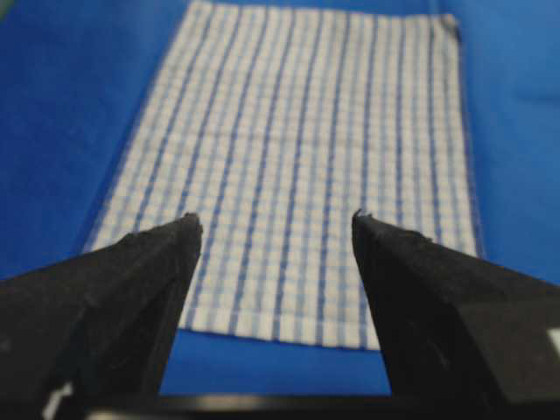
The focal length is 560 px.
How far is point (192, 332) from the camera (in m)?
0.344
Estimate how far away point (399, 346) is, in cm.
12.9
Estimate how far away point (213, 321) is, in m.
0.348
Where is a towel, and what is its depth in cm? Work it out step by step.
Location: (286, 120)
Opposite edges: (119, 164), (471, 186)
Apparent span = √((471 − 119)² + (186 − 164)²) = 353 px
Actual span ≈ 26.8 cm
Depth = focal length × actual span / apparent span = 560 × 26.8 / 353 = 42.5 cm
